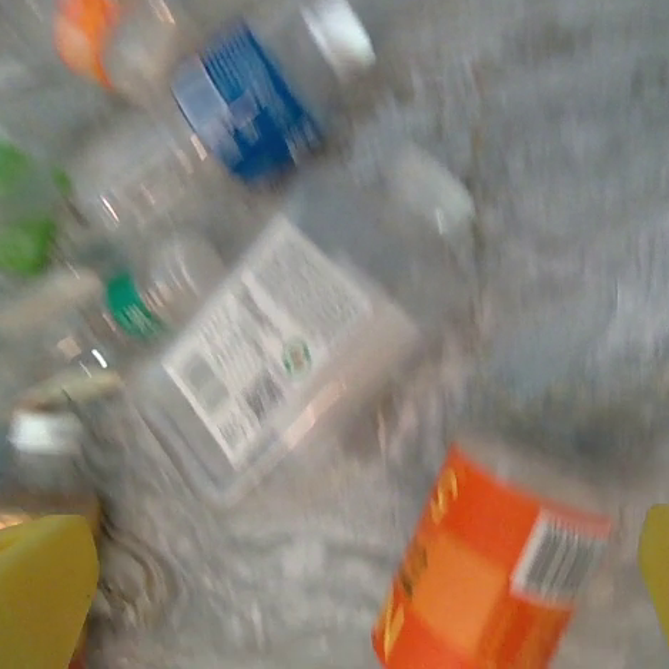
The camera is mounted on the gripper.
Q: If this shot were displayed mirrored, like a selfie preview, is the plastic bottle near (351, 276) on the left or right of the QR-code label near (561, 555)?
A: right
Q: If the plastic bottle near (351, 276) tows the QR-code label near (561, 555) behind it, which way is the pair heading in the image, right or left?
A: left
